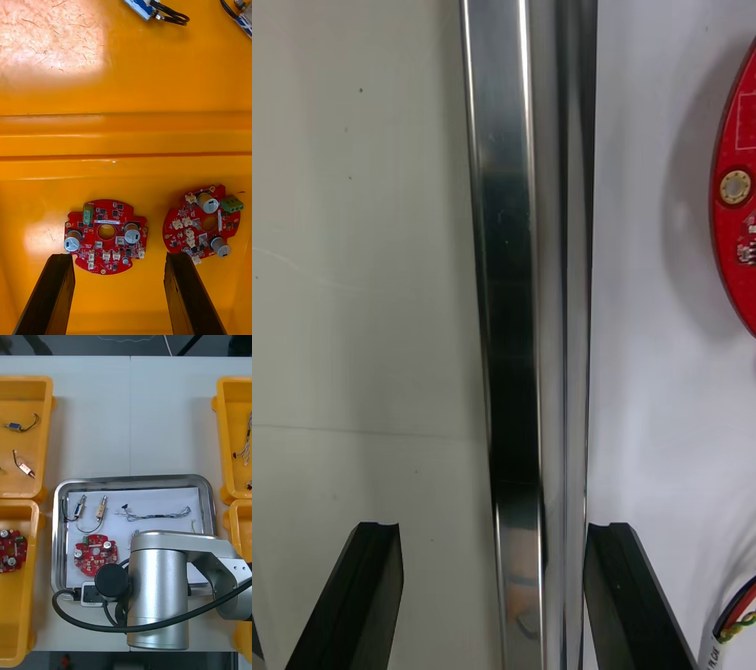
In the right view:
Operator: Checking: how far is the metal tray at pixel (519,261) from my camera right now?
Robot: Approx. 2.9 inches.
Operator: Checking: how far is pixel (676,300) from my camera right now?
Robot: Approx. 3.9 inches.
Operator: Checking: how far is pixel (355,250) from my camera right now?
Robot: Approx. 4.2 inches.
